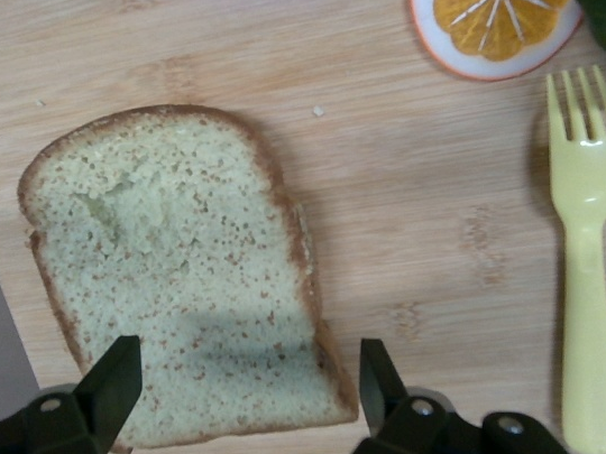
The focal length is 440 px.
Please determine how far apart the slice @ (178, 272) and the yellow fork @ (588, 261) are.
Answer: ~16 centimetres
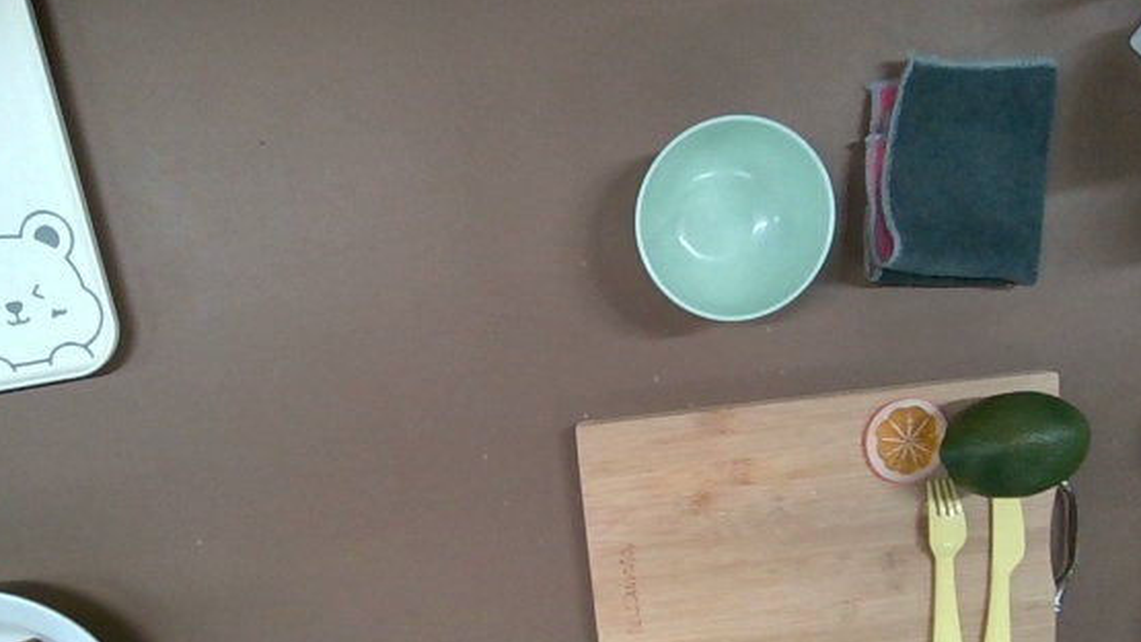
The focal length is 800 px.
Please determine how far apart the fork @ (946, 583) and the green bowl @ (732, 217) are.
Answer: ~30 centimetres
